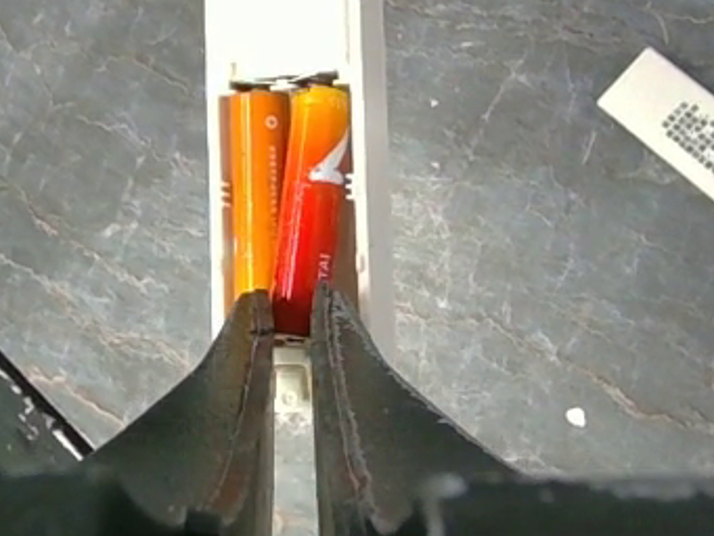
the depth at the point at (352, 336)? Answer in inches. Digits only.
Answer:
4.7
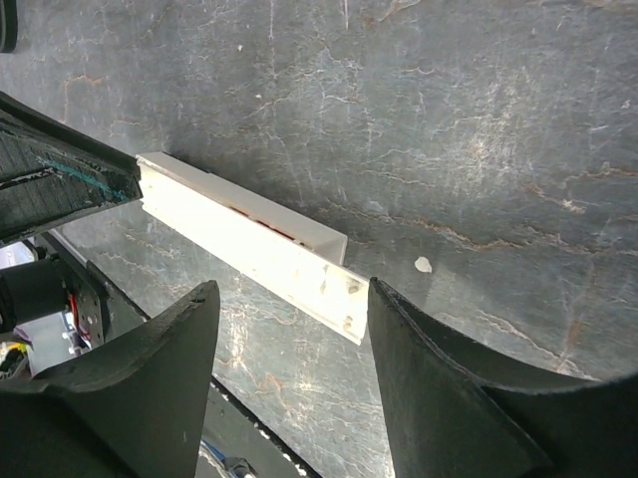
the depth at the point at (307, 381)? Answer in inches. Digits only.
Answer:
9.2
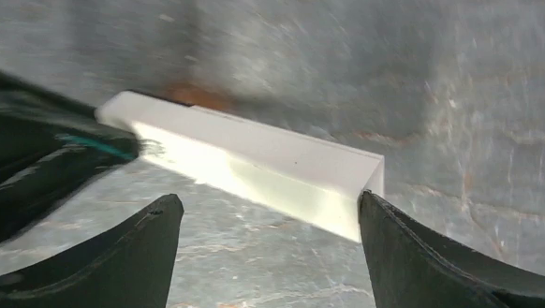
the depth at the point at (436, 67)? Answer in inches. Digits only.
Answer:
7.8
